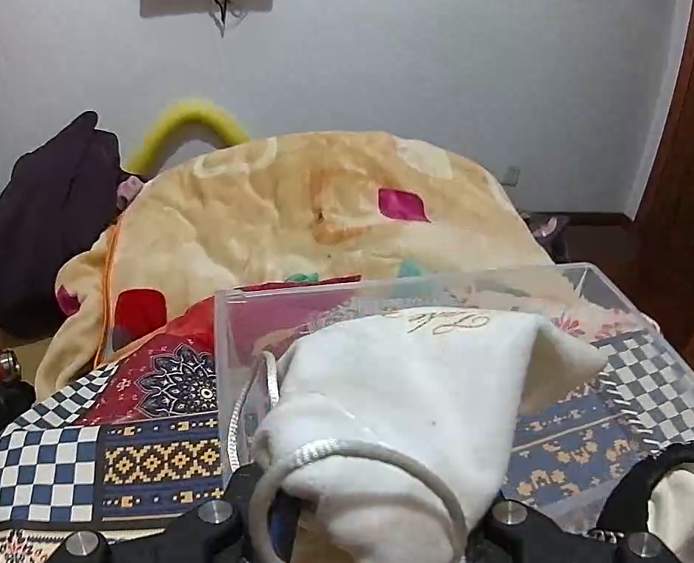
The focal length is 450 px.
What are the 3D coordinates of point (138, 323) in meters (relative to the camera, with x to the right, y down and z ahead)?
(-0.265, 0.050, 0.530)

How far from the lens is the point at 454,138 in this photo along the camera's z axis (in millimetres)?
1675

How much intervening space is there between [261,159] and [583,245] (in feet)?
5.809

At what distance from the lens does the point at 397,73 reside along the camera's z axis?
146.4cm

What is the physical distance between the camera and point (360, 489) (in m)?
0.079

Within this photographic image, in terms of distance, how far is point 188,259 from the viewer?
24.27 inches

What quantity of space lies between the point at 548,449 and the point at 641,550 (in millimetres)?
215

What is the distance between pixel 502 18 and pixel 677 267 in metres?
1.451

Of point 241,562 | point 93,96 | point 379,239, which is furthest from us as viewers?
point 93,96

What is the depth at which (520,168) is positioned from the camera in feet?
6.009

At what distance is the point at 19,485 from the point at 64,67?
140.7 centimetres

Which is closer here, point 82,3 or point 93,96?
point 82,3

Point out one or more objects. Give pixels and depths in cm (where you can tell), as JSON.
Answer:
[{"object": "white drawstring pouch", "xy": [411, 420], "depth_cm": 8.4}, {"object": "heaped yellow blanket", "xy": [308, 212], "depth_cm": 71.6}, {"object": "clear plastic bin", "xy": [610, 293]}]

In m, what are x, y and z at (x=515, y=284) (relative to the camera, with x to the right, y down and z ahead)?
(0.112, 0.001, 0.286)

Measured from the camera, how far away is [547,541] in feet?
0.211

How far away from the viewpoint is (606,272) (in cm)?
181.4

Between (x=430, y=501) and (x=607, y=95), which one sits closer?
(x=430, y=501)

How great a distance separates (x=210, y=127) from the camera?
1.382 metres
